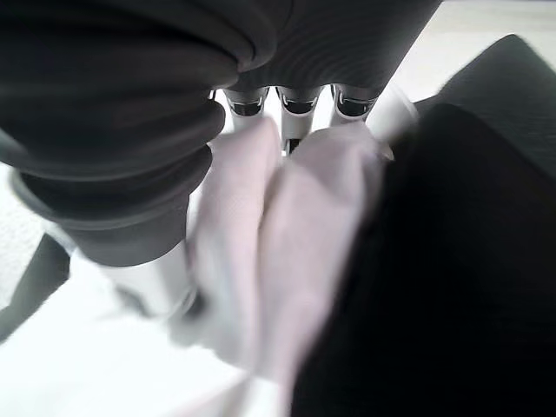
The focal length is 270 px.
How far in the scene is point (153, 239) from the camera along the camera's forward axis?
0.070 meters

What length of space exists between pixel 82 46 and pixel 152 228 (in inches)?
1.53

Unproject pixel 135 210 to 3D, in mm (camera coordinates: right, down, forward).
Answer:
(-29, -2, 61)

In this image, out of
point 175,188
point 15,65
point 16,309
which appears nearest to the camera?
point 15,65

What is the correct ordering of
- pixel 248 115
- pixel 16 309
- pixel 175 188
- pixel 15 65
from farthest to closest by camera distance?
pixel 16 309, pixel 248 115, pixel 175 188, pixel 15 65

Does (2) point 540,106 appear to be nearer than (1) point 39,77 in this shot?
No

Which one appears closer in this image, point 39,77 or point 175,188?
point 39,77

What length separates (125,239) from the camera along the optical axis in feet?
0.222

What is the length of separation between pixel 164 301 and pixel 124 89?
0.067m

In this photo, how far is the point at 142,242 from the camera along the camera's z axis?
2.74 inches

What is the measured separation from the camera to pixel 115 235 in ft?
0.218

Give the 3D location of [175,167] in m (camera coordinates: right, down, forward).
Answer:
(-0.021, -0.013, 0.065)

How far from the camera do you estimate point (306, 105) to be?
0.373 ft

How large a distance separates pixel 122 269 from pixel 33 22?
0.184 ft

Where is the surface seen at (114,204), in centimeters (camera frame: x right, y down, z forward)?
(-3.3, -0.4, 6.0)

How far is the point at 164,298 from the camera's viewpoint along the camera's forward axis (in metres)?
0.091

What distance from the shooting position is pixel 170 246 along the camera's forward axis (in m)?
0.077

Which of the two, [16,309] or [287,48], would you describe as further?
[16,309]

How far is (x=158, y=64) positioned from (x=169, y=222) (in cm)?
3.6

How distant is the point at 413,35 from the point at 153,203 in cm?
8.3

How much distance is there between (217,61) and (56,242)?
0.225m

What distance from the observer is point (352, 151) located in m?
0.113

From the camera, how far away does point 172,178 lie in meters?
0.065
